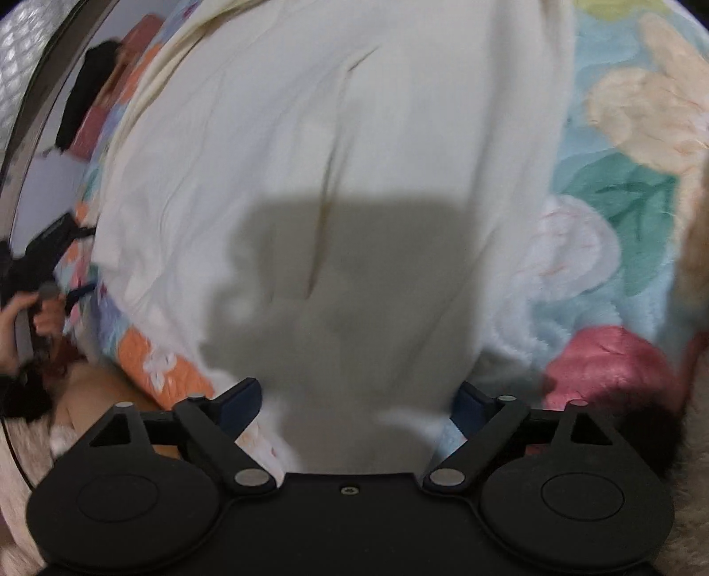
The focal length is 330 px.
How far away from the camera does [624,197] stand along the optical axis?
9.6 centimetres

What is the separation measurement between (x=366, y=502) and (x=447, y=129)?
149mm

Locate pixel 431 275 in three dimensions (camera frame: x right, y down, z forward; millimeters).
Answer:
(35, -14, 139)

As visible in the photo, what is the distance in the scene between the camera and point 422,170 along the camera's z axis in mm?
140

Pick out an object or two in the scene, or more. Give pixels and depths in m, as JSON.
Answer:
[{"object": "floral blanket", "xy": [621, 199], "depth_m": 0.097}, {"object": "cream-white garment", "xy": [333, 132], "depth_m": 0.161}]

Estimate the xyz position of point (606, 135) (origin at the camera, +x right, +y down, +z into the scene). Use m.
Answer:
(0.113, -0.076, 0.097)

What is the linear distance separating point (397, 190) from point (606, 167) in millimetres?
98

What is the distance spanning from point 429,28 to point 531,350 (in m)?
0.181

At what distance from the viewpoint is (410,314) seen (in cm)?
14.3

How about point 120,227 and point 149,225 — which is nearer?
point 149,225

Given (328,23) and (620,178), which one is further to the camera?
(328,23)

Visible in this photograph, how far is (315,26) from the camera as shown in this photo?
7.15 inches

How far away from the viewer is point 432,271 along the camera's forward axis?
0.138 meters

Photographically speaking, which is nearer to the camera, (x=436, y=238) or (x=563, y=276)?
(x=563, y=276)

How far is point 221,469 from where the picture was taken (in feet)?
0.196

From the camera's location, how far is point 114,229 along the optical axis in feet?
1.074

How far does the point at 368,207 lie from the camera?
0.503ft

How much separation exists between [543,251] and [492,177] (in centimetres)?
3.8
